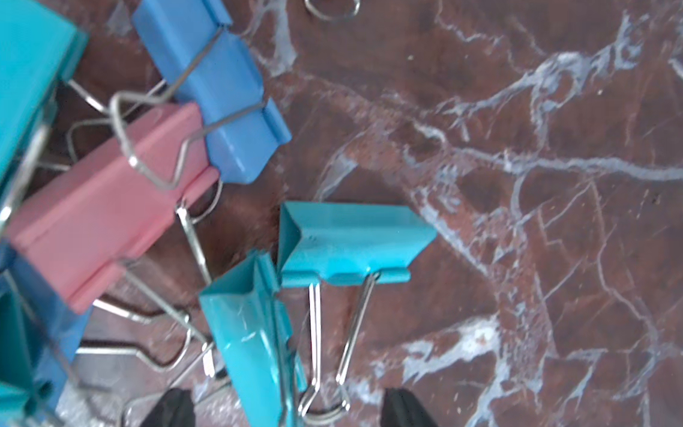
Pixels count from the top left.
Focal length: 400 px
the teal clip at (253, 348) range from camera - 4.7 inches
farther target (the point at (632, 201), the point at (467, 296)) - the point at (632, 201)
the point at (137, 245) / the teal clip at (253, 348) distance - 1.7 inches
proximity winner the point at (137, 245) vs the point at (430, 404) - the point at (137, 245)
